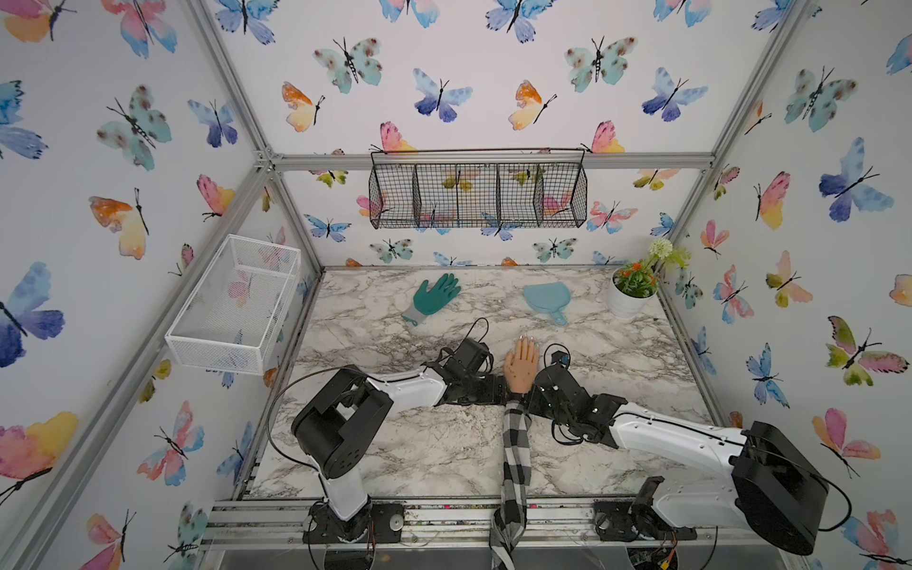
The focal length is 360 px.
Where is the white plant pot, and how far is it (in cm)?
(633, 293), 102.8 cm
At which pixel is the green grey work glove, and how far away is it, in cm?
(426, 302), 113.5 cm
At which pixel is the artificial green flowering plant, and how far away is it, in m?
(630, 279), 0.973 m
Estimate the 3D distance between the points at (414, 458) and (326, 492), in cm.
29.2
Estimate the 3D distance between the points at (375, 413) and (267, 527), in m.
0.534
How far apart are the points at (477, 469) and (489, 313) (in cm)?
45.7
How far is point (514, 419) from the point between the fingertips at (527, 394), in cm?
6.7
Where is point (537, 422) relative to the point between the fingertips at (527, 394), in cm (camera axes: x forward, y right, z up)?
2.9, 3.0, -7.8
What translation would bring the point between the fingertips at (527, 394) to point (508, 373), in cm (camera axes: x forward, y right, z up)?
7.3, -3.8, 3.6
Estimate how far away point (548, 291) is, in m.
1.162
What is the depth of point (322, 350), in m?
1.027
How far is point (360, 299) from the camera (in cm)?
115.1
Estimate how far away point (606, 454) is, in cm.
84.8
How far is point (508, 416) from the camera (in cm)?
85.0
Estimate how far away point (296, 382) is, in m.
0.496
